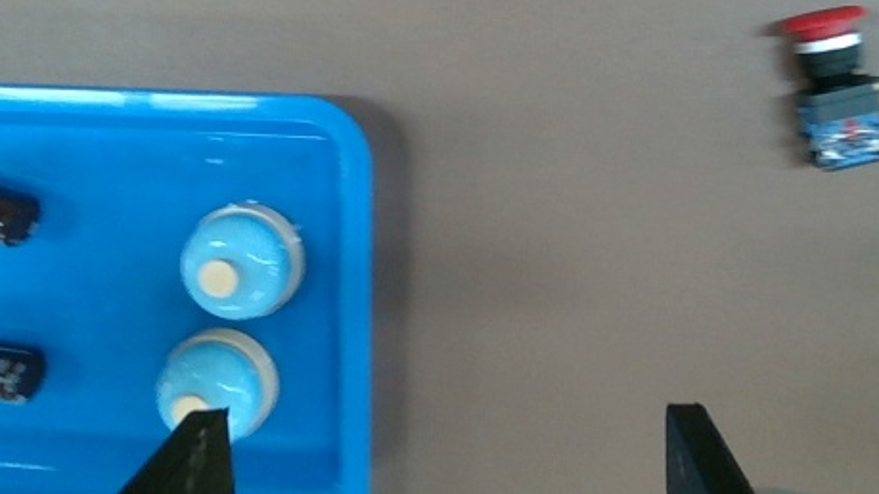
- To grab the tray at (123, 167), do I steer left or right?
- Hmm, left.
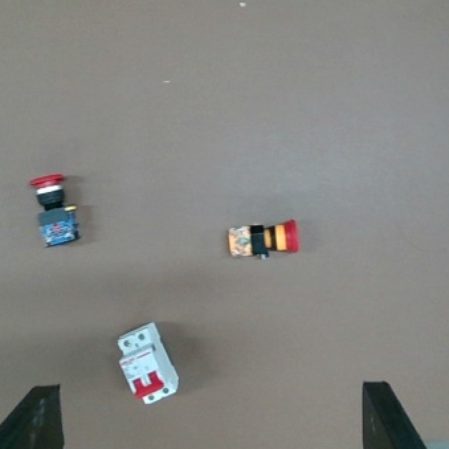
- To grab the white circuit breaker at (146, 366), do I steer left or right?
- Hmm, left.
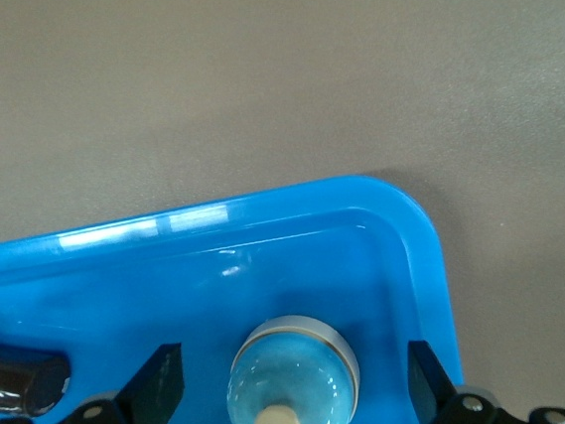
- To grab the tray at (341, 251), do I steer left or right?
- Hmm, right.
